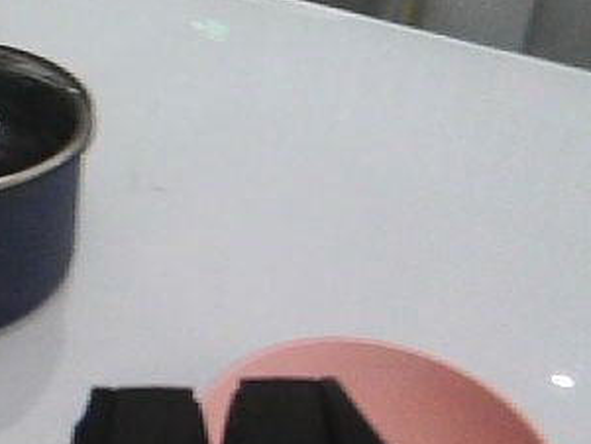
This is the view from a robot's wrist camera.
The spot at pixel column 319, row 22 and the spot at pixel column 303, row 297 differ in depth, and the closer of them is the spot at pixel column 303, row 297.
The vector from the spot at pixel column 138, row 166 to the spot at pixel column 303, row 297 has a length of 15.9 cm.
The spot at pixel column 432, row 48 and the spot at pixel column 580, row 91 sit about 12.8 cm from each other.
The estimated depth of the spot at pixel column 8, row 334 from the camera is 45.5 cm.
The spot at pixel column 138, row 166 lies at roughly 61.1 cm from the camera.
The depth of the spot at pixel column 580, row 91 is 82.4 cm.
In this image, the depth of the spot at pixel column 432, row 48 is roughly 86.6 cm.
